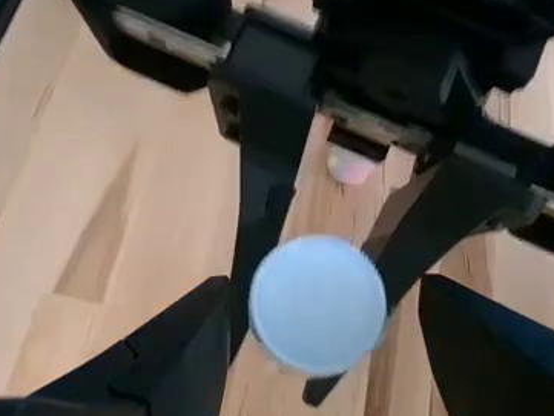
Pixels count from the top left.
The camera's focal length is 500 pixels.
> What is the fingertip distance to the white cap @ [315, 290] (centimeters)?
1.3 centimeters
